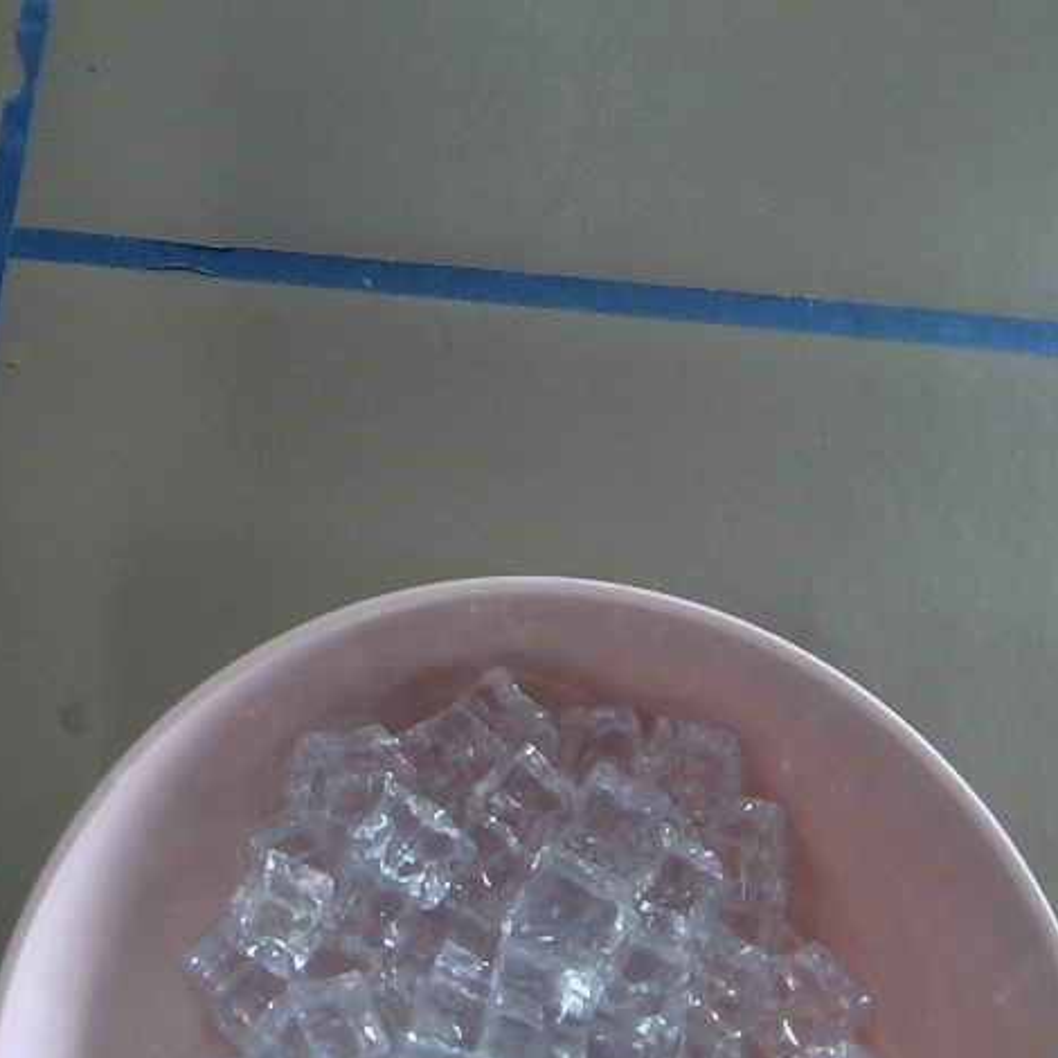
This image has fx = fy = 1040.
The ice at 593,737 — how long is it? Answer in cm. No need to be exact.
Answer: 2cm.
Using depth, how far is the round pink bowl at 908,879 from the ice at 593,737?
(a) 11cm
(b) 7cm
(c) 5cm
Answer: (b) 7cm
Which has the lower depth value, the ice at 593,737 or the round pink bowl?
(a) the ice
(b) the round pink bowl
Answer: (b) the round pink bowl
